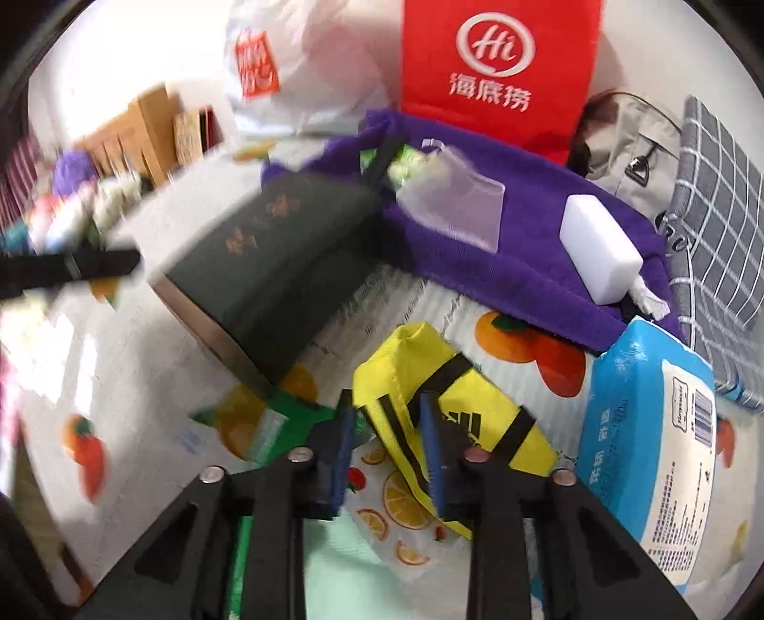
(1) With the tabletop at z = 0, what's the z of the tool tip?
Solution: 2.4 cm
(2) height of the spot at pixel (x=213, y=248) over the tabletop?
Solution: 6.2 cm
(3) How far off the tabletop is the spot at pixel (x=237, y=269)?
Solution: 6.2 cm
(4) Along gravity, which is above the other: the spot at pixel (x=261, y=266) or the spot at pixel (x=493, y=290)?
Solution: the spot at pixel (x=261, y=266)
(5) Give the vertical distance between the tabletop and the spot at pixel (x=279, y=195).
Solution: 6.2 cm
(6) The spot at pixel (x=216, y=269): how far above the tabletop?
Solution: 6.2 cm
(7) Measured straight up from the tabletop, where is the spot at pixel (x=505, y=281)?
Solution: 2.9 cm
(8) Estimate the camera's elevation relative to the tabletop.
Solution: 15.3 cm
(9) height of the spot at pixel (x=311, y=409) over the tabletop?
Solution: 0.0 cm
